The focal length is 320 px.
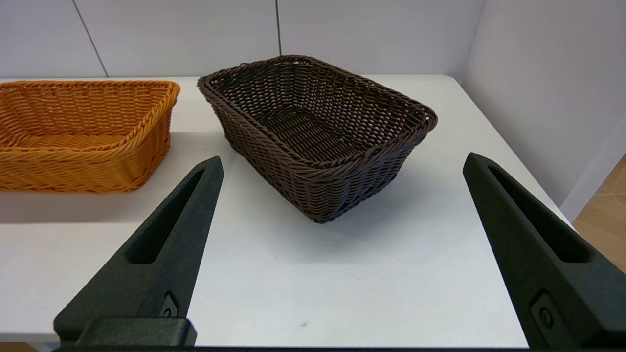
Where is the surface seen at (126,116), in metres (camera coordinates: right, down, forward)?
(-0.300, -0.099, 0.503)

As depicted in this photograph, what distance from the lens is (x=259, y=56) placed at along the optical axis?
2.252ft

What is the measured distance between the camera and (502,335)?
0.262 m

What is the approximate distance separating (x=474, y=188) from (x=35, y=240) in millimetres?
447

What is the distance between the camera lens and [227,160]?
1.538ft

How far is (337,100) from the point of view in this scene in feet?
1.577

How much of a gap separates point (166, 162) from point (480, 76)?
0.596m

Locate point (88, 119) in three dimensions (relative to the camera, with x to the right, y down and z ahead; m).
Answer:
(-0.366, -0.095, 0.509)

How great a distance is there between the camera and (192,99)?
2.090 ft

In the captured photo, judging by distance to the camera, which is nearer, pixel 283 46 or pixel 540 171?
pixel 540 171

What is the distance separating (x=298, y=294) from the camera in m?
0.297

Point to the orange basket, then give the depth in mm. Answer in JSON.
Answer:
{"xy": [83, 135], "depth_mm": 520}

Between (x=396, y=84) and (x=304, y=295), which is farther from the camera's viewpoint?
(x=396, y=84)

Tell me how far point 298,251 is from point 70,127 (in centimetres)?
45.4

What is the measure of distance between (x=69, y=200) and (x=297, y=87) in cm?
36.7

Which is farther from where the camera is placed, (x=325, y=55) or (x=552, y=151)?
(x=325, y=55)

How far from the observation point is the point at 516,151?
49.4cm

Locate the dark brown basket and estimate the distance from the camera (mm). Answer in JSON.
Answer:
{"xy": [318, 132], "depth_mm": 501}

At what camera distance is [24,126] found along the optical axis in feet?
1.663
